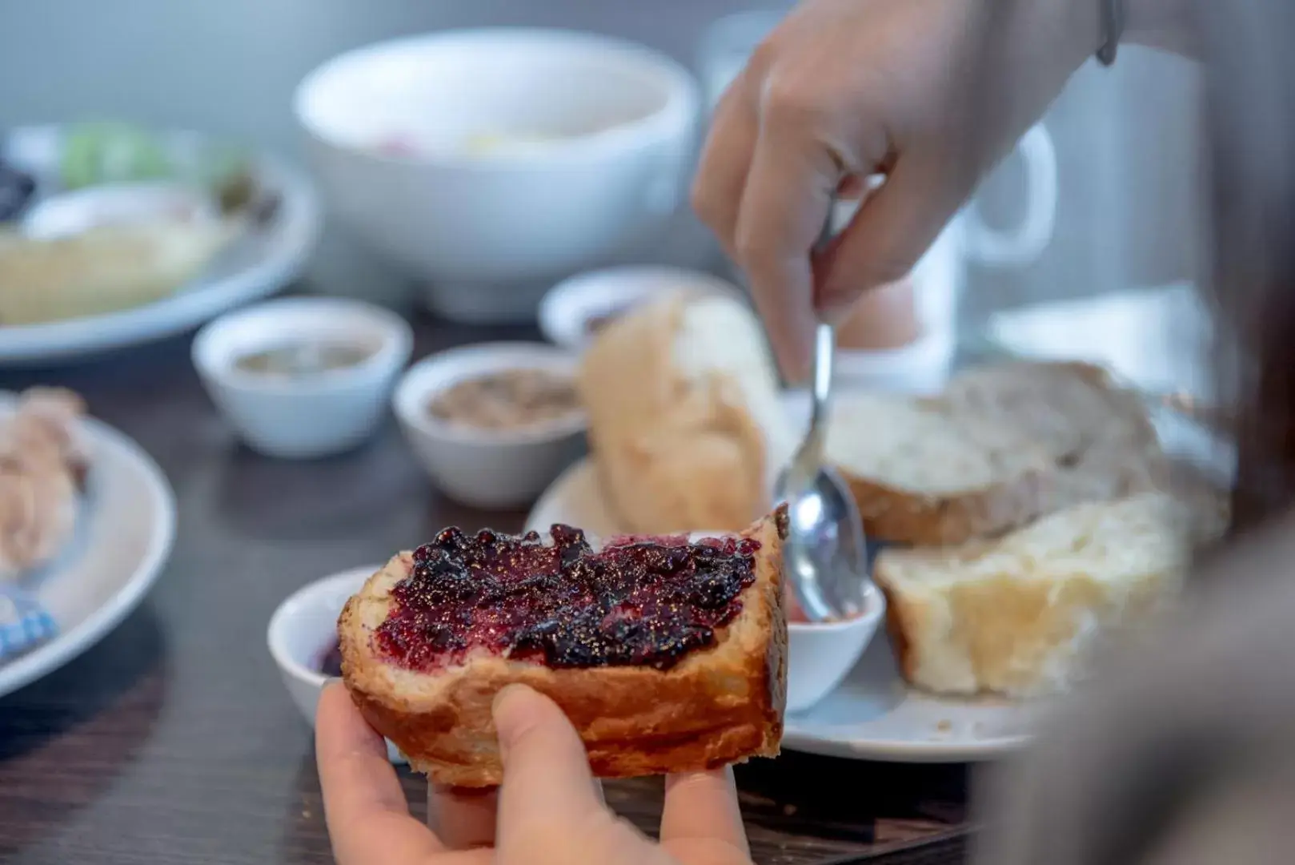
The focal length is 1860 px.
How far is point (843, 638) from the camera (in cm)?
50.8
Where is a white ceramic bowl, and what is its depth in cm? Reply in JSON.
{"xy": [488, 175], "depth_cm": 70.4}
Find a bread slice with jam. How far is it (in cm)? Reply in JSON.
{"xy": [575, 646], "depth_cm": 43.6}
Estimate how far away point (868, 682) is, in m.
0.537
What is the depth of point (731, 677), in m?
0.439
